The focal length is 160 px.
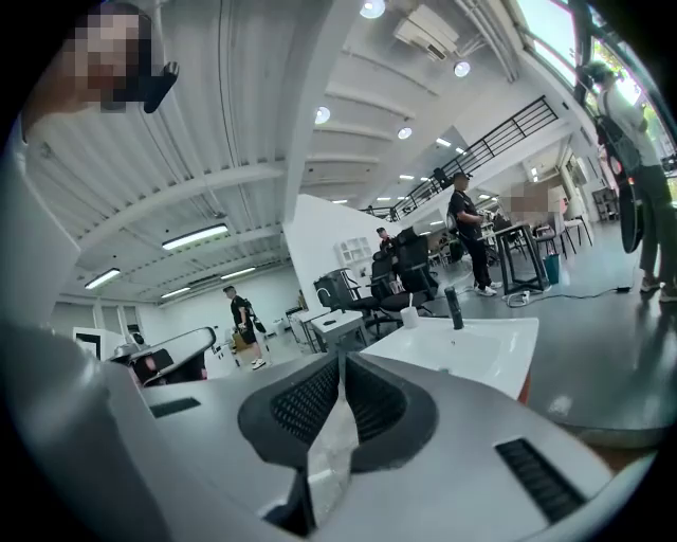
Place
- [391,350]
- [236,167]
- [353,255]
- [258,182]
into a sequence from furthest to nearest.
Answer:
[353,255]
[258,182]
[236,167]
[391,350]

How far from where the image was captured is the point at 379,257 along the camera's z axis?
8.109 ft

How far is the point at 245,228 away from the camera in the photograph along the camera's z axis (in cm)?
309.4

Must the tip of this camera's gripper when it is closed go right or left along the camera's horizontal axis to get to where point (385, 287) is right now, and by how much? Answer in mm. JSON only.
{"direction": "right", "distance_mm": 536}

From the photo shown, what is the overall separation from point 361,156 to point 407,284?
730.5cm

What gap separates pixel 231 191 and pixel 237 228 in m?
1.204

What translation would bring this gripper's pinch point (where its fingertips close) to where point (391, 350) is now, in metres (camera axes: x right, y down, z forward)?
(0.227, 0.302, 0.545)

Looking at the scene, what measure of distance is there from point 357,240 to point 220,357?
451.7cm

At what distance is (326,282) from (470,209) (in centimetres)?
254.3

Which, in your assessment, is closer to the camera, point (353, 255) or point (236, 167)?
point (236, 167)

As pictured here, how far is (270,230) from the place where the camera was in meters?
3.495

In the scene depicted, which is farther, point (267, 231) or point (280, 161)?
point (267, 231)

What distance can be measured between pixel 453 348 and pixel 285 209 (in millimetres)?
2970

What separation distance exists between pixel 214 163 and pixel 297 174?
106.8 cm

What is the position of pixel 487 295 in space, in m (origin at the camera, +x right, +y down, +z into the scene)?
(2.069, 0.349, 1.802)

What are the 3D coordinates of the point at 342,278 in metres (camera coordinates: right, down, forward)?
(-0.010, 0.140, 2.996)

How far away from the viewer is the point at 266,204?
2649 mm

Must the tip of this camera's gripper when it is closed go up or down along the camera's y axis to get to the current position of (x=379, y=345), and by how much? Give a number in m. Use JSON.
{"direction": "down", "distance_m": 0.318}

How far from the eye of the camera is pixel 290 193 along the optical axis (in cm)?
226.4

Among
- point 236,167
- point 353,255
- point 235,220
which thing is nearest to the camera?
point 236,167

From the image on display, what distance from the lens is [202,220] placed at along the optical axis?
2.158 meters

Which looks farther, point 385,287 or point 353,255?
point 353,255

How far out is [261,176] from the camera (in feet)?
5.700

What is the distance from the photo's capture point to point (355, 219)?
4.868 metres

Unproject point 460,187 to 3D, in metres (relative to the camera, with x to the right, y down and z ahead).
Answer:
(1.612, -1.145, 1.731)

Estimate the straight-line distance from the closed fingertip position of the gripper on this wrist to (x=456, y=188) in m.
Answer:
2.592

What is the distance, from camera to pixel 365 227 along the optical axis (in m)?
4.919
